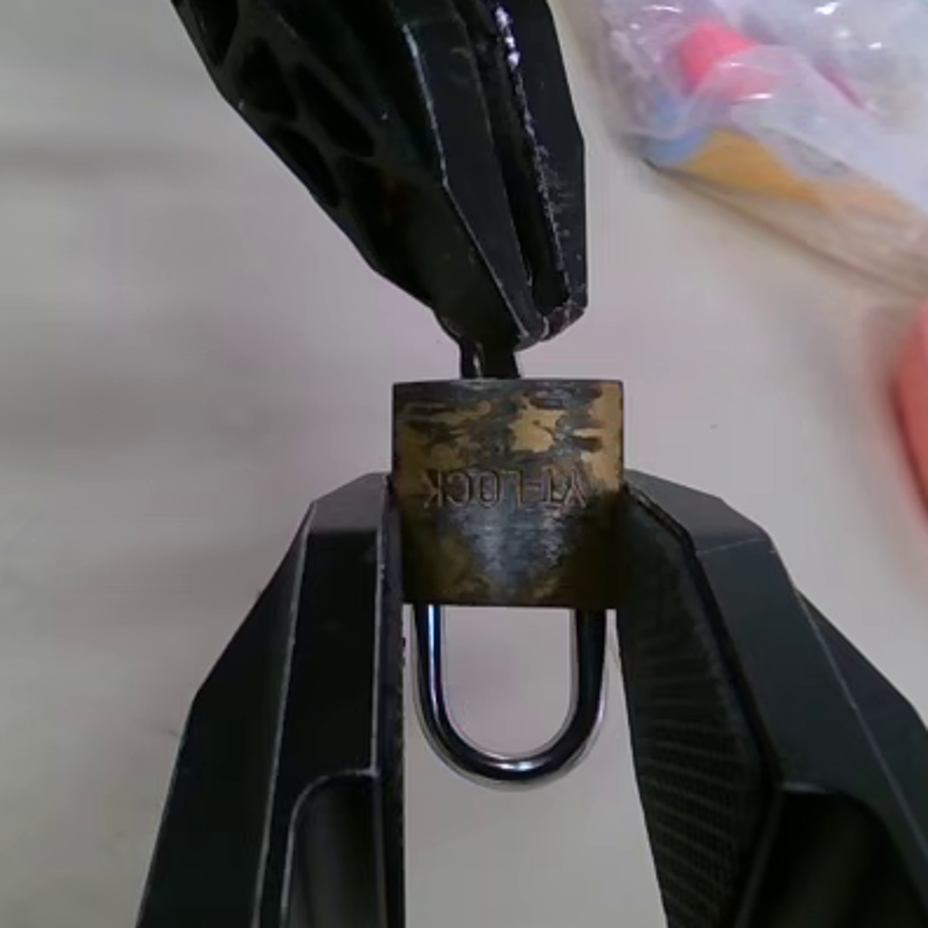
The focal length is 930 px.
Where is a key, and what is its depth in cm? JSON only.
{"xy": [490, 359], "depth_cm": 10.9}
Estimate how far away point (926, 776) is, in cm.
6.0
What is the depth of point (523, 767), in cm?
10.3
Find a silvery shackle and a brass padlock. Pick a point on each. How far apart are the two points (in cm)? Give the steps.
Silvery shackle: pixel (514, 765), depth ≈ 10.4 cm
Brass padlock: pixel (512, 495), depth ≈ 9.6 cm
Difference across the image ≈ 3.1 cm
Depth difference = 10.4 − 9.6 = 0.8 cm
Straight-line distance = √(difference across the image² + depth difference²) = √(3.1² + 0.8²) = 3.2 cm
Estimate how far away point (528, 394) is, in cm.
9.7
